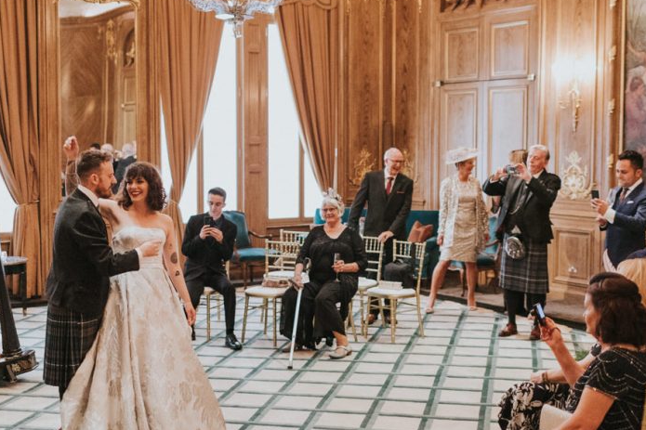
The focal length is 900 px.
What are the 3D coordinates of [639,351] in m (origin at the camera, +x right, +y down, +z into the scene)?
(1.04, 0.45, 2.97)

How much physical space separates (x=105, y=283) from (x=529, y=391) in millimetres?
2029

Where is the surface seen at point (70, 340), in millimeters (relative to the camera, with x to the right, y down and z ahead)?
(-1205, 598, 4333)

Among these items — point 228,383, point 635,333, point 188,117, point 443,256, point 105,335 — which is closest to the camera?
point 635,333

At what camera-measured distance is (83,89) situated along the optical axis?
9.11 meters

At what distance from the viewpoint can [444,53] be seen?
10149mm

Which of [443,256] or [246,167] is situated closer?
[443,256]

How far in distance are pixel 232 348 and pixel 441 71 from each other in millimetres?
4707

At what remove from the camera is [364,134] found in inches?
420

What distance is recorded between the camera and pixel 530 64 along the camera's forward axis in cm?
919

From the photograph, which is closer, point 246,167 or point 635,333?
point 635,333

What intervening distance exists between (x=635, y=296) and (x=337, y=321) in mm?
3740

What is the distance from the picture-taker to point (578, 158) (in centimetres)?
860

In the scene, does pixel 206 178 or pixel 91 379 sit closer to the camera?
pixel 91 379

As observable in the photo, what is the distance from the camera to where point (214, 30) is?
9.67 metres

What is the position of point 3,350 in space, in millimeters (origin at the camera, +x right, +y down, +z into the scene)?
(-2053, 872, 5847)

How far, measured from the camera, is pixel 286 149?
10445 millimetres

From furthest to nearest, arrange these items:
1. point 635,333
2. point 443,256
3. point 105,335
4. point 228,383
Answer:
point 443,256 → point 228,383 → point 105,335 → point 635,333

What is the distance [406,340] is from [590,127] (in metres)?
2.89

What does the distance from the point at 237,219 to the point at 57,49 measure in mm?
2457

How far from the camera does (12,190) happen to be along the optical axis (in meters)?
8.64

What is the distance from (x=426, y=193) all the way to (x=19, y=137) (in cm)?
444

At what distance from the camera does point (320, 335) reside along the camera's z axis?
6.69 metres
